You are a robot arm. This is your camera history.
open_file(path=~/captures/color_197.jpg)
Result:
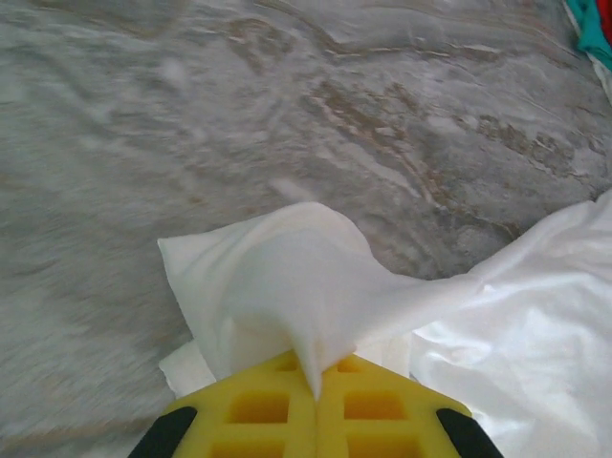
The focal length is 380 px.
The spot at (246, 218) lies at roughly 0.24 m from the camera.
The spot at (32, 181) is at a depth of 0.20 m.
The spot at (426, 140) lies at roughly 0.31 m from the camera.
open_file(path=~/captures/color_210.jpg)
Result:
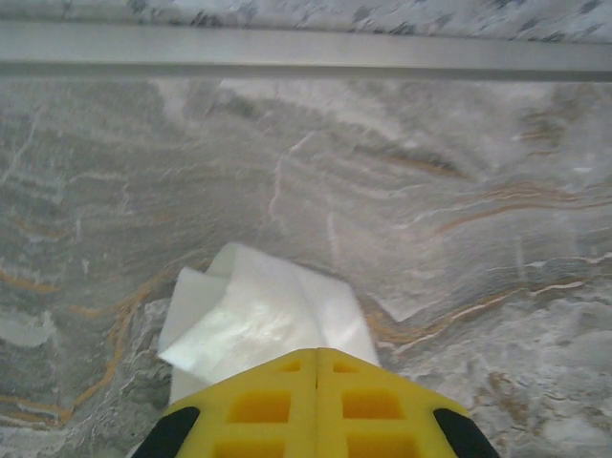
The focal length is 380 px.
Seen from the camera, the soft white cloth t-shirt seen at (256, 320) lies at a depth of 0.12 m.
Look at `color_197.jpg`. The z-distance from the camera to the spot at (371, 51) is 0.31 m.
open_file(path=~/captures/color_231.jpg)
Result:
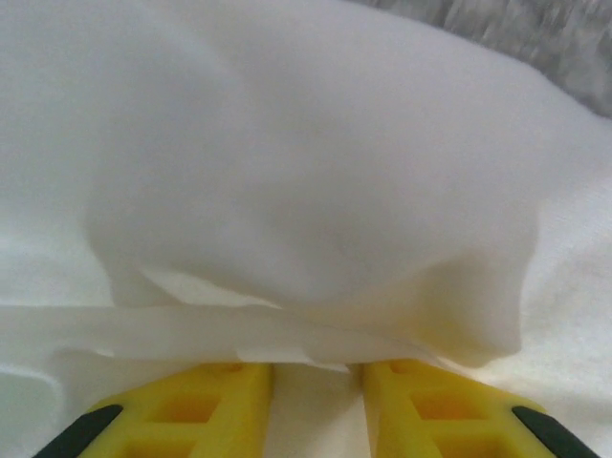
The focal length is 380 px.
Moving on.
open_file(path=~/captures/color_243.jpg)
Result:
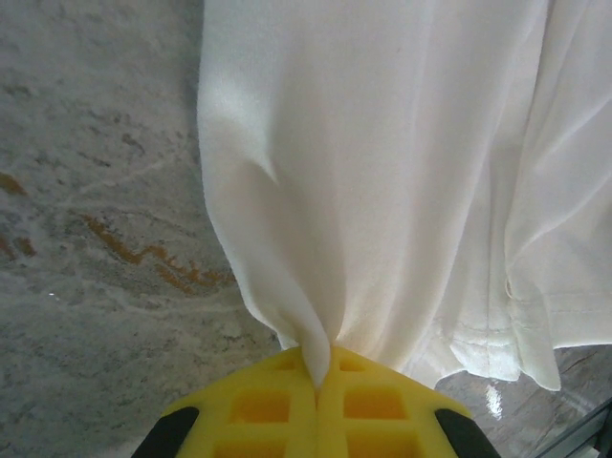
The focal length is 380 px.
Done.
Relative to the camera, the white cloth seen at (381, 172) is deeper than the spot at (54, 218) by 0.03 m.
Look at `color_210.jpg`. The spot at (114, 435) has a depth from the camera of 0.14 m.
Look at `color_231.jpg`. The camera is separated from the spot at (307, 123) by 0.09 m.
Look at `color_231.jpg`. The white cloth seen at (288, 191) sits 0.09 m from the camera.
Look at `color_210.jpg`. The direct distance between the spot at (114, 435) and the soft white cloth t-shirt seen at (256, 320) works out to 0.08 m.
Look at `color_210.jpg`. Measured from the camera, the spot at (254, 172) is 0.17 m away.
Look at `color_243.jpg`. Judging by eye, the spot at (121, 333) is 0.08 m from the camera.
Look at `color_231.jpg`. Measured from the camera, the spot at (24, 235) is 0.09 m away.
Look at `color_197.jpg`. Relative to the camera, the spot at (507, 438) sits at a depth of 0.24 m.
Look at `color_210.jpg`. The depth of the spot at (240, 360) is 0.12 m.
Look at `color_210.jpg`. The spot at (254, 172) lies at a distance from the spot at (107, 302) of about 0.08 m.
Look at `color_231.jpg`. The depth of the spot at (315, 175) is 0.09 m.
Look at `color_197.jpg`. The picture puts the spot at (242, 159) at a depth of 0.24 m.
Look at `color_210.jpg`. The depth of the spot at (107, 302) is 0.15 m.
